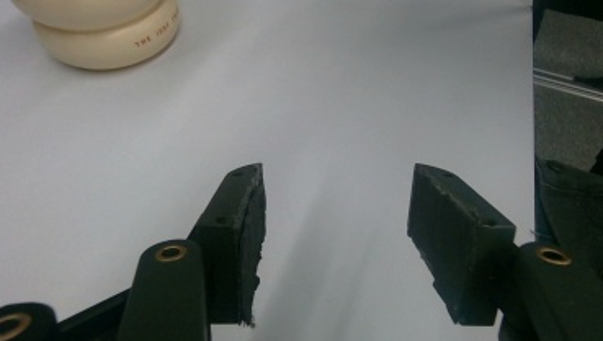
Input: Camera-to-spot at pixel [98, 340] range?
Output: around 2.5 inches
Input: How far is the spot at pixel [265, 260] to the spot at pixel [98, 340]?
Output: around 5.1 inches
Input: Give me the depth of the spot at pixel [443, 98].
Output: around 10.3 inches
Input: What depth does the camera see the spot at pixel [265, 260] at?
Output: around 7.5 inches
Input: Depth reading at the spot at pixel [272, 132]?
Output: around 9.4 inches
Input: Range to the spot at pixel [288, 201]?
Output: around 8.3 inches
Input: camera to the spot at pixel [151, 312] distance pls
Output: around 2.2 inches
